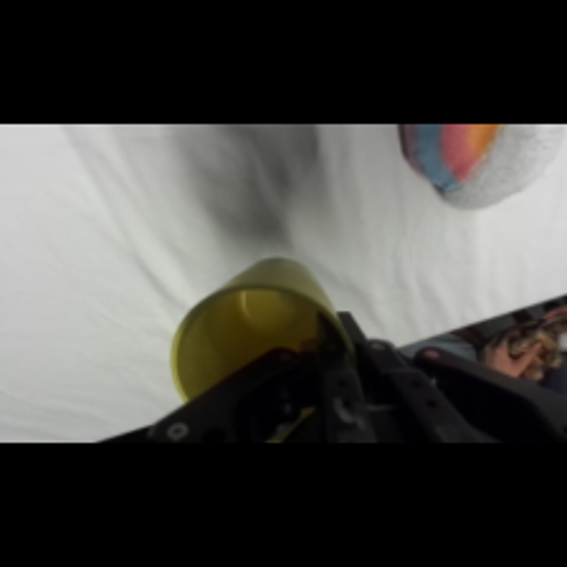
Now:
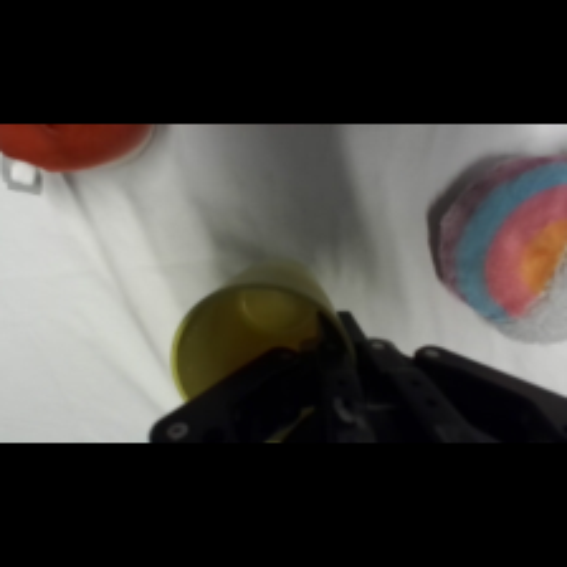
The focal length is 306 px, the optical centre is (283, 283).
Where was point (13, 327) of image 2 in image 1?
[13, 202]
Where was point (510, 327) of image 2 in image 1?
[457, 194]
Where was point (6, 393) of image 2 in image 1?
[13, 269]
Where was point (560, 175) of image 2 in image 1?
out of view
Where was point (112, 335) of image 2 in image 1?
[109, 211]
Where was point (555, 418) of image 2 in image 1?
on the gripper
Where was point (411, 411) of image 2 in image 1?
on the gripper
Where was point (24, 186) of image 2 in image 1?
out of view
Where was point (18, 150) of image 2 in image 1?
out of view
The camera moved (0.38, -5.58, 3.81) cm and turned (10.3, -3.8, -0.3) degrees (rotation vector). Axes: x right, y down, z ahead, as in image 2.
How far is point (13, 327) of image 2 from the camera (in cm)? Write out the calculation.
Same point in image 1: (13, 202)
Lens distortion: small
With the camera's turn undone = (13, 202) rotated by (-10.3, 3.8, 0.3) degrees = (55, 260)
Shift in y = 260 - 327 = -67 px
Pixels from centre = 260 - 283 = -23 px
Depth = (focal length × move down - pixels from centre × move ahead) / shift = (306 × (-5.58) - (-23) × 3.81) / (-67) = (-1707.48 - (-87.63)) / (-67) = -1619.85 / (-67) = 24.2 cm
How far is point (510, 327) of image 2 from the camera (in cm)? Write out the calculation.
Same point in image 1: (457, 194)
Lens distortion: small
With the camera's turn undone = (457, 194) rotated by (-10.3, 3.8, 0.3) degrees = (478, 250)
Shift in y = 250 - 327 = -77 px
Pixels from centre = 250 - 283 = -33 px
Depth = (focal length × move down - pixels from centre × move ahead) / shift = (306 × (-5.58) - (-33) × 3.81) / (-77) = (-1707.48 - (-125.73)) / (-77) = -1581.75 / (-77) = 20.5 cm
